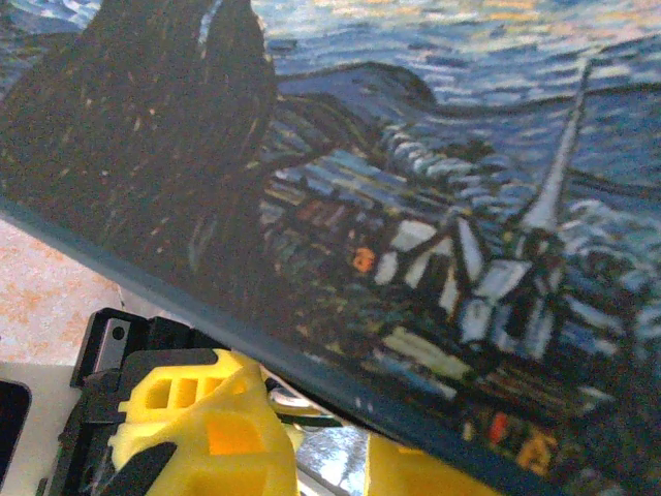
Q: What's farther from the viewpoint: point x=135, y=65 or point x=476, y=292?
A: point x=135, y=65
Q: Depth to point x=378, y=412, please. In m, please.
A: 0.062
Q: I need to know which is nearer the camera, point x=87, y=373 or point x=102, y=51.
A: point x=102, y=51
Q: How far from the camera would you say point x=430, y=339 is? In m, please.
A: 0.061
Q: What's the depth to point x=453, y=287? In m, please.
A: 0.062
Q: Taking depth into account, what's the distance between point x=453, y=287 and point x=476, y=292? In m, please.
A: 0.003
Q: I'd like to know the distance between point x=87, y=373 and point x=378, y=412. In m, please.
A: 0.157
